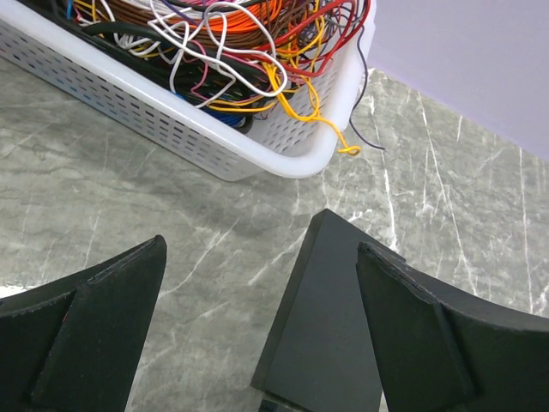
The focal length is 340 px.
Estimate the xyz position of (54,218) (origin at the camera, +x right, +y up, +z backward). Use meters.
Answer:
(-0.153, -0.007, -0.232)

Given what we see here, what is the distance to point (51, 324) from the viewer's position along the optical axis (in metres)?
0.075

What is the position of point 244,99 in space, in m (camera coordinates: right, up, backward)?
(-0.020, 0.074, -0.227)

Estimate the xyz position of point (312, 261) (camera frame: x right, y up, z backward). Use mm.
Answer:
(33, -45, -282)

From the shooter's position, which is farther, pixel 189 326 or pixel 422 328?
pixel 189 326

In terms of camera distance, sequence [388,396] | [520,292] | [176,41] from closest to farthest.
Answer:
[388,396], [176,41], [520,292]

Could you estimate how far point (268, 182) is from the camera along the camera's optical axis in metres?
0.322

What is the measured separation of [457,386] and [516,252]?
0.497 m

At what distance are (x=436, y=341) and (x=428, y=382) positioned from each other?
0.012 m

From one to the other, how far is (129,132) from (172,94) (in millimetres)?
114

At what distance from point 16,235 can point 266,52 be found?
0.659 ft

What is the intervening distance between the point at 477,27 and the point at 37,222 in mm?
503

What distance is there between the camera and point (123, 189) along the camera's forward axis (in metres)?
0.261

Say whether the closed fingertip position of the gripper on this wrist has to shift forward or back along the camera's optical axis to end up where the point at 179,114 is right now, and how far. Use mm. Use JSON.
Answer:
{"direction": "forward", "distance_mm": 33}

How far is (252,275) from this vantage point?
0.281 meters

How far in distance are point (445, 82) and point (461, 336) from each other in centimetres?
51.3

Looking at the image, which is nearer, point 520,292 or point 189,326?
point 189,326

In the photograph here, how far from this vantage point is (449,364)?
7.0cm

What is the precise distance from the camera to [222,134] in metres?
0.189

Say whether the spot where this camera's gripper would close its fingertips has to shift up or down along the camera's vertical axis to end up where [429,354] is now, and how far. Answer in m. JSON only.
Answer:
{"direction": "down", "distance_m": 0.017}

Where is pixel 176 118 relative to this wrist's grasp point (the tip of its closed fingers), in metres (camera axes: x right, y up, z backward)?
(-0.047, 0.067, -0.034)

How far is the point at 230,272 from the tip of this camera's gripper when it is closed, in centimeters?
13.2

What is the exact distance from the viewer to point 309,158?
0.212m

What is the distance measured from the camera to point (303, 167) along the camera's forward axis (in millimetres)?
207

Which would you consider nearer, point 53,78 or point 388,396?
point 388,396

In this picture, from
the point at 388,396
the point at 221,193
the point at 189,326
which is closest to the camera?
the point at 388,396

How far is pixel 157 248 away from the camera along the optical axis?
0.140m
